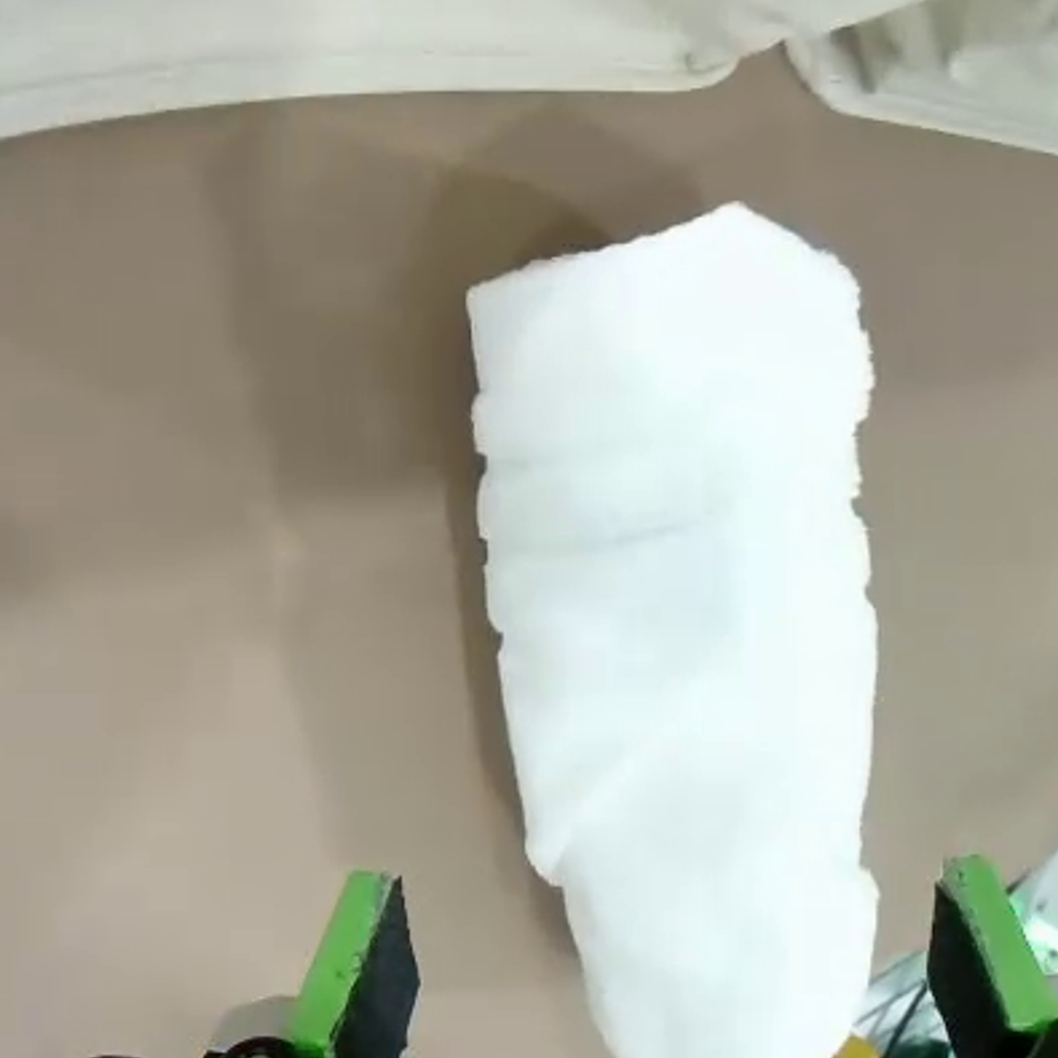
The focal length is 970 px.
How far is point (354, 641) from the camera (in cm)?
22.3
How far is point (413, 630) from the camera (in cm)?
23.1
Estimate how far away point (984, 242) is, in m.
0.317
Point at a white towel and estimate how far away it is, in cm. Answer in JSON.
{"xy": [673, 638], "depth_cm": 19.5}
